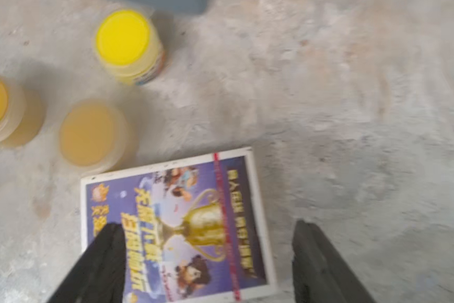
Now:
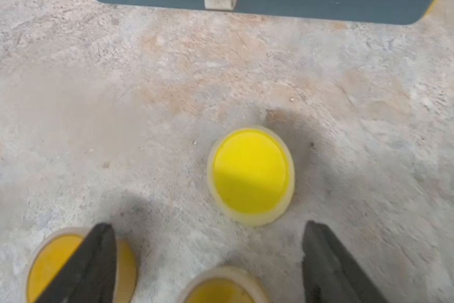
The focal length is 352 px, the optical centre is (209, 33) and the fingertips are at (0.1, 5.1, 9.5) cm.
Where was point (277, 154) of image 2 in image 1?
[144, 28]
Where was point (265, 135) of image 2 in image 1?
[137, 16]
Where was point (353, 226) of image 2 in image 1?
[201, 87]
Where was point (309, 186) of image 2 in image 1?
[176, 61]
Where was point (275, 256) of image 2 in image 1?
[145, 105]
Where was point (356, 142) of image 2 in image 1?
[215, 33]
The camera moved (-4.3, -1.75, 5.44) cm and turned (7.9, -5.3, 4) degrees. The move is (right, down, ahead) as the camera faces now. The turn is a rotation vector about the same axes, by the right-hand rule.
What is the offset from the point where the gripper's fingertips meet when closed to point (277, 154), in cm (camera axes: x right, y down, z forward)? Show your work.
Same point in image 1: (144, 28)
Lens distortion: small
Corrected for the turn = (144, 28) rotated by (-7.9, 5.3, -4) degrees = (178, 80)
Disparity in x = 178 - 277 = -99 px
Pixels from centre = 178 - 209 = -31 px
Depth = (focal length * move right - pixels from centre * move ahead) / disparity = (352 * (-4.3) - (-31) * 5.44) / (-99) = (-1513.6 - (-168.64)) / (-99) = -1344.96 / (-99) = 13.6 cm
Right of the camera ~ 2.6 cm
Down from the camera ~ 4.3 cm
From the fingertips = (right, down, depth) - fingertips = (2.6, 4.3, 13.6) - (0.1, 5.1, 9.5) = (2.5, -0.8, 4.1) cm
Between the fingers? no
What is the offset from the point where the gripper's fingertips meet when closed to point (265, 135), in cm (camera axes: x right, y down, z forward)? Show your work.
Same point in image 1: (137, 16)
Lens distortion: small
Corrected for the turn = (137, 16) rotated by (-7.9, 5.3, -4) degrees = (171, 68)
Disparity in x = 171 - 265 = -94 px
Pixels from centre = 171 - 209 = -38 px
Depth = (focal length * move right - pixels from centre * move ahead) / disparity = (352 * (-4.3) - (-38) * 5.44) / (-94) = (-1513.6 - (-206.72)) / (-94) = -1306.88 / (-94) = 13.9 cm
Right of the camera ~ 2.2 cm
Down from the camera ~ 3.7 cm
From the fingertips = (right, down, depth) - fingertips = (2.2, 3.7, 13.9) - (0.1, 5.1, 9.5) = (2.1, -1.4, 4.4) cm
Between the fingers? no
